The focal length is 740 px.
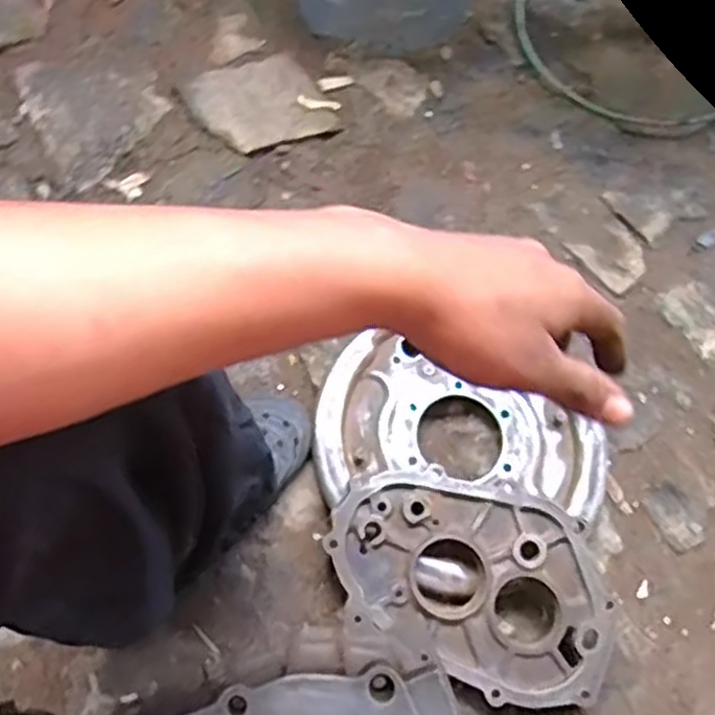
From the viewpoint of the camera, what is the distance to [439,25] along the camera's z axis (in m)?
1.01

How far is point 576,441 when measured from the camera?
2.634 feet

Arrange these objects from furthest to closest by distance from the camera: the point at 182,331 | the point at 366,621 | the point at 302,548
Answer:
the point at 302,548, the point at 366,621, the point at 182,331

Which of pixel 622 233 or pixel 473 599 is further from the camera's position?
pixel 622 233

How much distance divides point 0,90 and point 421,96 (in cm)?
55.1

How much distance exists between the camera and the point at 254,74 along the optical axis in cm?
96.3

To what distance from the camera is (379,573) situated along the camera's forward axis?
0.73 meters

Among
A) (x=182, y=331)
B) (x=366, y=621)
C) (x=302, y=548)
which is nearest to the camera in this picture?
(x=182, y=331)

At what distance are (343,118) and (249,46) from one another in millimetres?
175

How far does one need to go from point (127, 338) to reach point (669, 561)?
724mm

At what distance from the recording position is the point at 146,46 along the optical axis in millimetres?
950

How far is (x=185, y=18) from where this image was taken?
0.99 meters

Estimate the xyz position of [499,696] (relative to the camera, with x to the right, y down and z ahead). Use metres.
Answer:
(0.125, 0.302, 0.709)

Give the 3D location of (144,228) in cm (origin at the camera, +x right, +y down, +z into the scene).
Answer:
(-7.7, -4.6, 26.0)

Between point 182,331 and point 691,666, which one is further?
point 691,666

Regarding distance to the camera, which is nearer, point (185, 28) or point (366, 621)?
point (366, 621)

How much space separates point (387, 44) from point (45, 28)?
46.8cm

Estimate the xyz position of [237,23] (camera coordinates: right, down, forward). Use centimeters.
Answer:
(-16.8, -47.0, 100.1)

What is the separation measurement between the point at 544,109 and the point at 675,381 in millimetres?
400

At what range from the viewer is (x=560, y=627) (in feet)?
2.38

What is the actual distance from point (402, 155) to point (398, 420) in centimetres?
37.1

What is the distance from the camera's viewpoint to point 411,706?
500 millimetres

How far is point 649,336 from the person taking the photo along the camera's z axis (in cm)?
91.5
